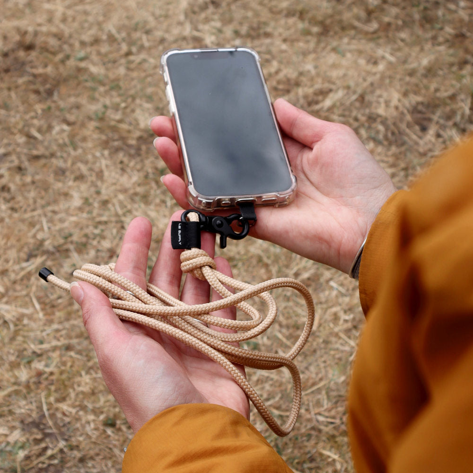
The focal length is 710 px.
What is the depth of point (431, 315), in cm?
29.5
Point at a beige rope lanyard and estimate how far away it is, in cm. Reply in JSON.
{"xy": [200, 319], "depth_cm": 49.5}
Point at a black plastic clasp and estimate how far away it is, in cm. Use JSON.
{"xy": [220, 225], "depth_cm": 52.5}
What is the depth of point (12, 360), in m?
0.637
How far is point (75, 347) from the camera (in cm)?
64.9
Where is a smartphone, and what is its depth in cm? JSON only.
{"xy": [225, 128], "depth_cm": 58.2}
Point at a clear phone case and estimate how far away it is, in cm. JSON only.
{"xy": [184, 156], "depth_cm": 56.5}
